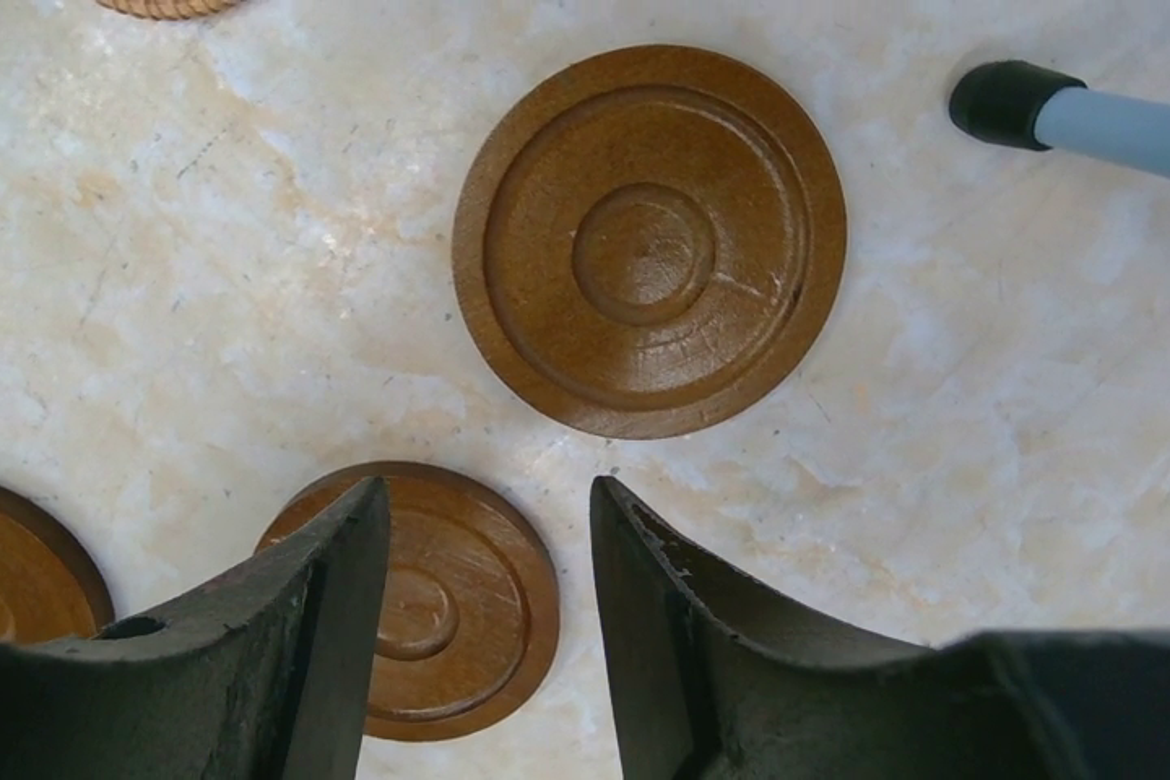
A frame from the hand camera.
1. Give me the width of the brown coaster at (652, 215), please. Give it in centimeters.
10.8 centimeters
